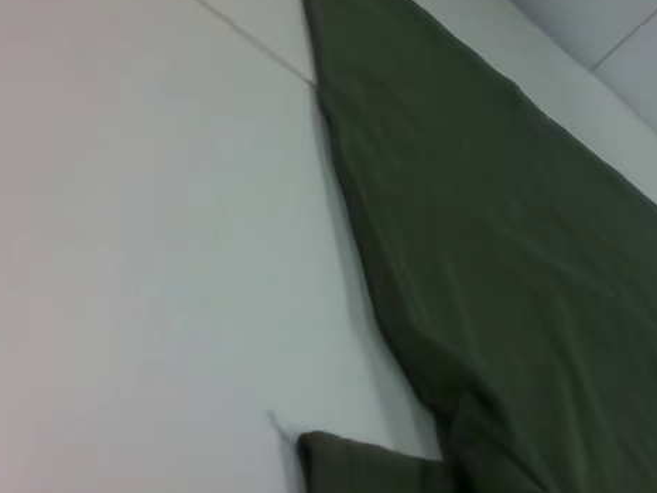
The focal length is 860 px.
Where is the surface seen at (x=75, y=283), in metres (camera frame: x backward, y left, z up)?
(-0.215, 0.062, -0.009)

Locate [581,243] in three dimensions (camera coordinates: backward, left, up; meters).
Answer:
(-0.548, -0.162, 0.002)

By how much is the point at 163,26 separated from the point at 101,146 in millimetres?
99

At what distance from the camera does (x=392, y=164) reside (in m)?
0.41

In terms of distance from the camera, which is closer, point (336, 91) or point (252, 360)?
point (252, 360)

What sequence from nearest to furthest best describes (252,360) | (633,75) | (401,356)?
(252,360) < (401,356) < (633,75)

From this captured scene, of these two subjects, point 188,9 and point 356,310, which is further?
point 188,9

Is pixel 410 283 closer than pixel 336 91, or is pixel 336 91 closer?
pixel 410 283

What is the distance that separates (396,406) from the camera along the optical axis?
279 mm

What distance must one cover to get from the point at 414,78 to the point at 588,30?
1.964 ft

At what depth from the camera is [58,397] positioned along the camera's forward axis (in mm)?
188

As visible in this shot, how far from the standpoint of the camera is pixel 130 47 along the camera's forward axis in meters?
0.31

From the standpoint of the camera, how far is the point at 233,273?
265 mm

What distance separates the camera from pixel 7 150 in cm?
23.1

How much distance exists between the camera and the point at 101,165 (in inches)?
10.01

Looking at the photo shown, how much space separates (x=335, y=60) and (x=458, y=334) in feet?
0.58

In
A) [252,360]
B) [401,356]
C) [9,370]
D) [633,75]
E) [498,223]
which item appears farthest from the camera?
[633,75]

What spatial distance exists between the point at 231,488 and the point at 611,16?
0.95 m

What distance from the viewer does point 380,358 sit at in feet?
0.96

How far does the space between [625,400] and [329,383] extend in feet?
0.72

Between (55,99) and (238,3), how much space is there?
16.9 cm

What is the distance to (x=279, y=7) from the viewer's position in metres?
0.45

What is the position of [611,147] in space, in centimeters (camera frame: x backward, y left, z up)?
(-85.1, -28.0, 9.8)
